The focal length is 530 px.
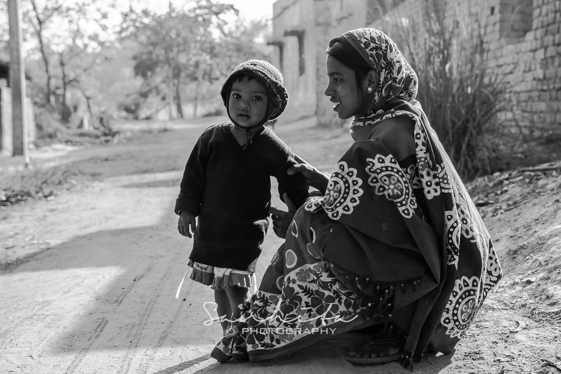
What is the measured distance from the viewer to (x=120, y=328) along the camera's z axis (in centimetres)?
285

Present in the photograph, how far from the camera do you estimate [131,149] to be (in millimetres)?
14188

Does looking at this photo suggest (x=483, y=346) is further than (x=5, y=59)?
No

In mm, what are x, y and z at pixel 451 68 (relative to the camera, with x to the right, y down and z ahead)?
(1797, -1252, 5598)

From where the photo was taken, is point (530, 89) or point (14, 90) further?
point (14, 90)

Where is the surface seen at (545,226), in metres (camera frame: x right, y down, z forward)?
(1.77, 0.27, 3.55)

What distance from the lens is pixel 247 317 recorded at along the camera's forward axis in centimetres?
235

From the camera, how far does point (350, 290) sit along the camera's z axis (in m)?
2.18

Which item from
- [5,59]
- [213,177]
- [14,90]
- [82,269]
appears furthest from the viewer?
[5,59]

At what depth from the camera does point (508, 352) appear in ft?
7.51

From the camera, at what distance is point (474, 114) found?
220 inches

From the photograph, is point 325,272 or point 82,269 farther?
point 82,269

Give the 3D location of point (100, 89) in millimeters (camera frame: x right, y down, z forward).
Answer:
(-22028, -11968, 65000)

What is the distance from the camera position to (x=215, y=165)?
8.09 feet

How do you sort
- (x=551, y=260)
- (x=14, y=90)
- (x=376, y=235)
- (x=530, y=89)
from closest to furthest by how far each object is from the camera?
1. (x=376, y=235)
2. (x=551, y=260)
3. (x=530, y=89)
4. (x=14, y=90)

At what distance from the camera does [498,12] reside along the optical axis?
8.38 m

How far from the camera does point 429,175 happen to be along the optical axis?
2.16 m

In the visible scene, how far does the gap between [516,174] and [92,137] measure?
53.8ft

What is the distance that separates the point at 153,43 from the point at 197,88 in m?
8.19

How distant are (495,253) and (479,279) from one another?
0.23m

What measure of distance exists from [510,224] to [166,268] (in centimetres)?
258

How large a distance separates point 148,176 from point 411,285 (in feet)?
23.4

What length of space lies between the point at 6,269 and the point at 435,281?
3.35m
